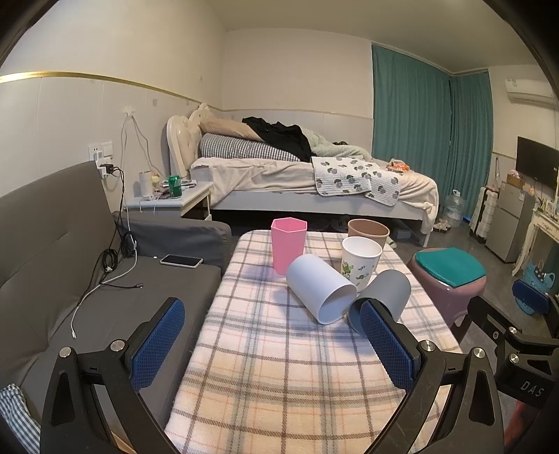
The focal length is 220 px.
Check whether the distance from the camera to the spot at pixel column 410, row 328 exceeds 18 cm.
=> yes
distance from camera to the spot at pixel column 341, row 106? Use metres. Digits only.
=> 2.426
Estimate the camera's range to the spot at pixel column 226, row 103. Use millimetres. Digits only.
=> 2478
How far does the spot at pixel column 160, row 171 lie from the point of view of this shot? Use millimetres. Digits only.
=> 1323
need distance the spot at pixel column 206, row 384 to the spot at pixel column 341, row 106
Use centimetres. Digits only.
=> 315.3
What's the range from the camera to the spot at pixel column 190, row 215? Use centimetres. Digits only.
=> 121.8
